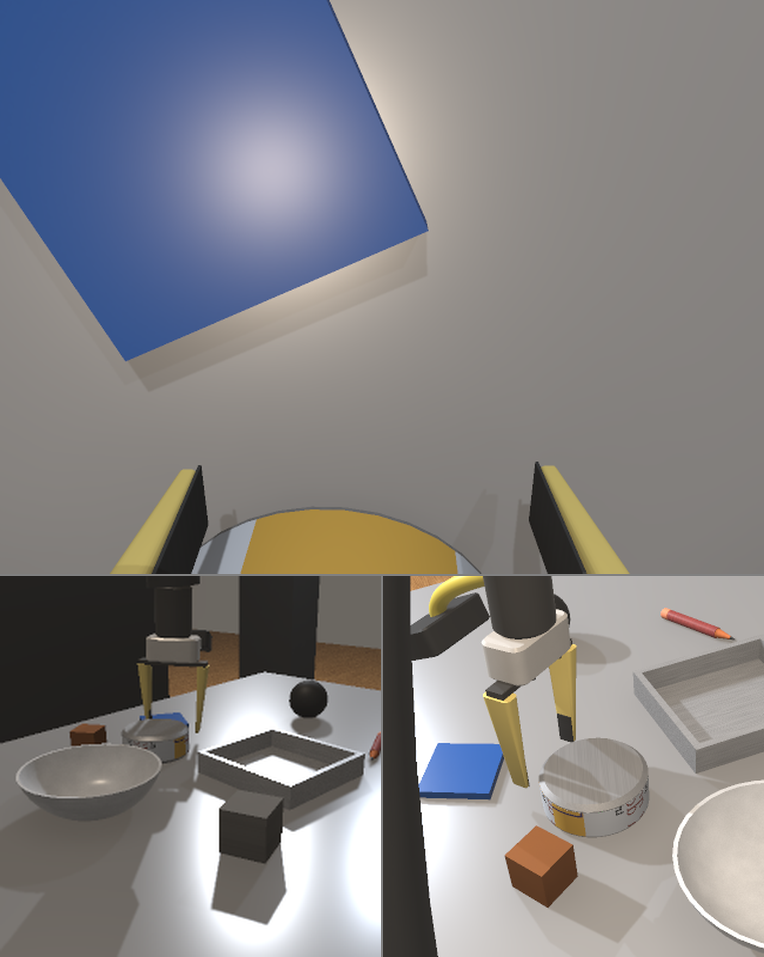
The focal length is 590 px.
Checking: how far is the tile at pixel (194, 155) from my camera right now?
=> The depth is 10.0 cm.
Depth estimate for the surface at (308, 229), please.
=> About 10.4 cm.
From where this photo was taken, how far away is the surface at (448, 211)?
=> The depth is 11.0 cm.
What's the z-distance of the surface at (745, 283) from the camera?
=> Around 11.3 cm.
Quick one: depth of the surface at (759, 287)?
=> 11.4 cm or so.
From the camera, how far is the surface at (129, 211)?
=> Approximately 10.3 cm.
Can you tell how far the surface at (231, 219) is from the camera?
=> It's 10.4 cm away.
